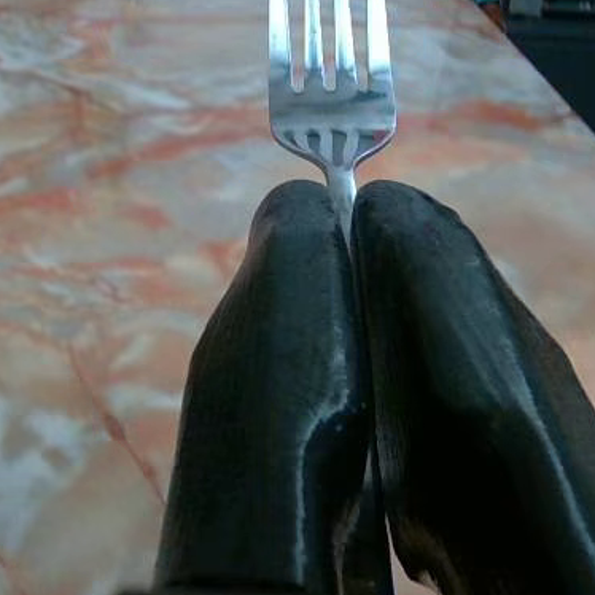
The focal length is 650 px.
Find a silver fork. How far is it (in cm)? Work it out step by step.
Pixel: (338, 124)
Opposite edges: (268, 88), (390, 76)
Apparent span = sqrt((390 - 268)^2 + (88 - 76)^2) = 123 px
Actual span: about 2.4 cm
Distance from the camera = focal length * actual span / apparent span = 650 * 2.4 / 123 = 12.7 cm
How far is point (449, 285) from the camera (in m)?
0.068
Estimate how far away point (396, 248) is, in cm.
7.5
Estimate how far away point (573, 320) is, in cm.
26.0
